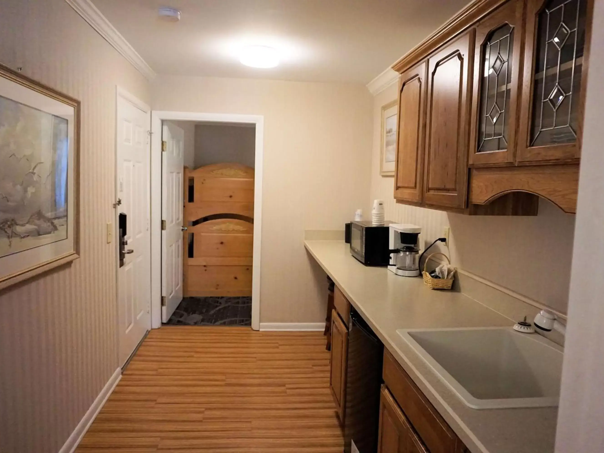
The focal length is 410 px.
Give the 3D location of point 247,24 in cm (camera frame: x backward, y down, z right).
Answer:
(-241, -119, -32)

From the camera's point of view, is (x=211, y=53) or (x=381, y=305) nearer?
(x=381, y=305)

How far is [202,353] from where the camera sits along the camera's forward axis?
3.42m

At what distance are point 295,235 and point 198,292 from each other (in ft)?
5.35

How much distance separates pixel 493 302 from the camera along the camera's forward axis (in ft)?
6.46

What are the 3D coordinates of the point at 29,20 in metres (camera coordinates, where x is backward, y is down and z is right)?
(-1.66, -0.84, -1.11)

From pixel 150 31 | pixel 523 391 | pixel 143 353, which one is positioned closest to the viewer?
pixel 523 391

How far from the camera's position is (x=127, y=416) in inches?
98.2

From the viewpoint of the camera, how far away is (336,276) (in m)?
2.54

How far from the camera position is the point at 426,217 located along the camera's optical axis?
111 inches

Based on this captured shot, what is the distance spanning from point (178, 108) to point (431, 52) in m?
2.43

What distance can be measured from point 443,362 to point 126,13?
240cm

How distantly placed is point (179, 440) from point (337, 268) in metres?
1.39

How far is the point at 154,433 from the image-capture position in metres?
2.35

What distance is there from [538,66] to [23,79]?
6.09ft

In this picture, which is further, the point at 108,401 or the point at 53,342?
the point at 108,401

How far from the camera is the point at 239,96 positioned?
12.3ft

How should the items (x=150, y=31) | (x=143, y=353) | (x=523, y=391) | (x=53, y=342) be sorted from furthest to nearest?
1. (x=143, y=353)
2. (x=150, y=31)
3. (x=53, y=342)
4. (x=523, y=391)

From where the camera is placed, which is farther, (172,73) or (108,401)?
(172,73)

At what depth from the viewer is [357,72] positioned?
3.47 metres

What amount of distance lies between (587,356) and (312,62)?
3.02 meters

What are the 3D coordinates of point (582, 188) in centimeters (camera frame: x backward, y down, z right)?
(-57, -5, 39)

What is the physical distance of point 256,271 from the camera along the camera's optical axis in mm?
3932
